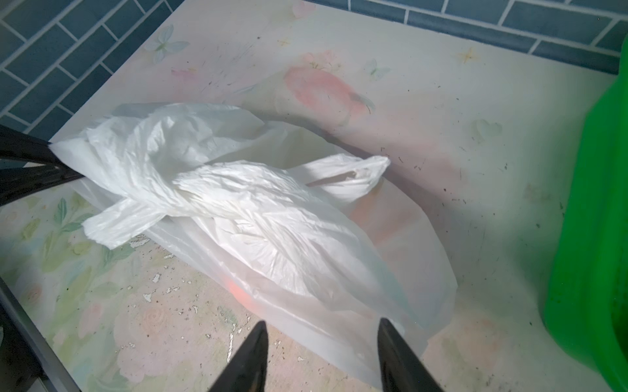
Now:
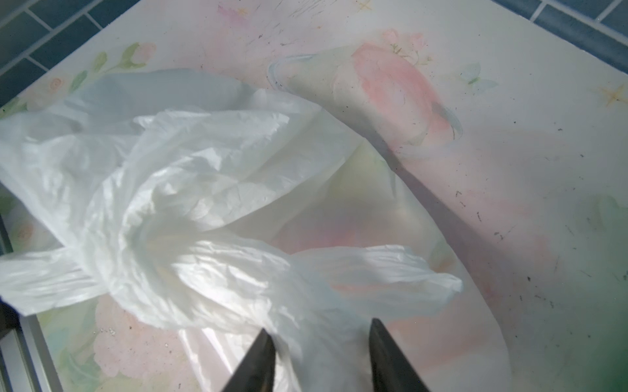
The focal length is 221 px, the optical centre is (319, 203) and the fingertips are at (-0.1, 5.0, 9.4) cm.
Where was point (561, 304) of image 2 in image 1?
[471, 199]
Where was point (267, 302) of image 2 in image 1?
[248, 193]
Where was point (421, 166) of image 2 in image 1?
[353, 137]
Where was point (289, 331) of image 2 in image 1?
[268, 207]
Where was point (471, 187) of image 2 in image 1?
[389, 141]
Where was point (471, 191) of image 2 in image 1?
[390, 144]
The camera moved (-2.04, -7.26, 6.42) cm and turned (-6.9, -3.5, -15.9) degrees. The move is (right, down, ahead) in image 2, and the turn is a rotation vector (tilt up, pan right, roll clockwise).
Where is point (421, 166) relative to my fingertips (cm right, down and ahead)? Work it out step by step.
In image 1: (353, 137)
Lens distortion: small, but non-square pixels can throw off triangulation
Depth by eye ≈ 26.3 cm
Right of the camera ≈ 12.2 cm
Down from the camera ≈ -4.2 cm
From the fingertips = (right, down, depth) − fingertips = (12.2, -4.2, 26.3) − (-0.1, 5.0, 9.4) = (12.3, -9.2, 16.9) cm
Would the fingertips close on that exact spot? no
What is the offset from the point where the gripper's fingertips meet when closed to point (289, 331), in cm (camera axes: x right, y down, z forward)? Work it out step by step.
In image 1: (268, 207)
Lens distortion: small
Without the rotation = (268, 207) rotated by (6.9, 3.5, 15.9) degrees = (286, 168)
Disparity in y = 168 − 331 = -163 px
Pixels from centre = 168 − 203 = -35 px
Depth = (focal length × move down − pixels from centre × move ahead) / disparity = (221 × (-7.26) − (-35) × 6.42) / (-163) = (-1604.46 − (-224.7)) / (-163) = -1379.76 / (-163) = 8.5 cm
Right of the camera ≈ -1.1 cm
Down from the camera ≈ 4.6 cm
From the fingertips = (right, down, depth) − fingertips = (-1.1, 4.6, 8.5) − (-0.1, 5.0, 9.4) = (-1.0, -0.4, -0.9) cm
Would the fingertips close on that exact spot? yes
